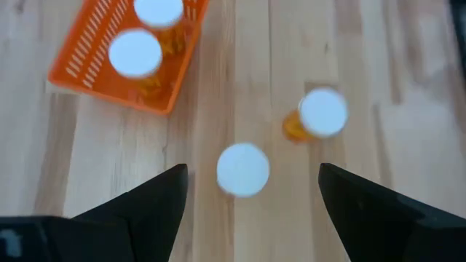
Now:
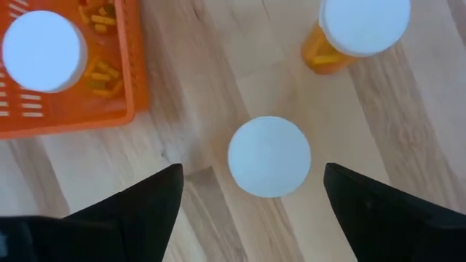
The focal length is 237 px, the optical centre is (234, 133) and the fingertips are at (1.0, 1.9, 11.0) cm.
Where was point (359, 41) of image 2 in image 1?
[315, 126]
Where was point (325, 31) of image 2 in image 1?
[300, 114]
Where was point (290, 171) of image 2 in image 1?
[255, 180]
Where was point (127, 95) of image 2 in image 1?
[171, 98]
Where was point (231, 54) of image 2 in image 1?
[238, 104]
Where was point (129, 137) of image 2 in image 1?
[145, 129]
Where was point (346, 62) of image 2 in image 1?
[307, 139]
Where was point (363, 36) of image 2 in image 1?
[319, 124]
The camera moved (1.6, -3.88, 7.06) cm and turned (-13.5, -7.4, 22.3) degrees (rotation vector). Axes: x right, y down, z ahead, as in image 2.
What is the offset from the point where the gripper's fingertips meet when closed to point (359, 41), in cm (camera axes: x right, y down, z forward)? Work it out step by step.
Same point in image 1: (315, 126)
Lens distortion: small
Without the rotation = (315, 126) rotated by (13.5, 7.4, -22.3) degrees = (334, 27)
Disparity in x = 334 - 359 = -25 px
Pixels from centre = 334 - 234 = 100 px
Depth = (focal length * move right - pixels from centre * move ahead) / disparity = (237 * 1.6 - 100 * 7.06) / (-25) = (379.2 - 706) / (-25) = -326.8 / (-25) = 13.1 cm
Right of the camera = (x - centre x) * depth / focal length = (359 - 234) * 13.1 / 237 = 6.9 cm
Down from the camera = (y - centre y) * depth / focal length = (41 - 133) * 13.1 / 237 = -5.1 cm
Offset = (right, down, depth) - fingertips = (6.9, -5.1, 13.1) - (1.0, 1.9, 11.0) = (5.9, -7.0, 2.1) cm
Would the fingertips close on that exact spot? no
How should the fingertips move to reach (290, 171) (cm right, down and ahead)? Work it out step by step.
Same point in image 1: (255, 180)
Lens distortion: small
Without the rotation = (255, 180) rotated by (13.5, 7.4, -22.3) degrees = (291, 108)
Disparity in y = 108 - 171 = -63 px
Pixels from centre = 108 - 133 = -25 px
Depth = (focal length * move down - pixels from centre * move ahead) / disparity = (237 * (-3.88) - (-25) * 7.06) / (-63) = (-919.56 - (-176.5)) / (-63) = -743.06 / (-63) = 11.8 cm
Right of the camera = (x - centre x) * depth / focal length = (290 - 234) * 11.8 / 237 = 2.8 cm
Down from the camera = (y - centre y) * depth / focal length = (171 - 133) * 11.8 / 237 = 1.9 cm
Offset = (right, down, depth) - fingertips = (2.8, 1.9, 11.8) - (1.0, 1.9, 11.0) = (1.8, 0.0, 0.8) cm
Would the fingertips close on that exact spot? maybe
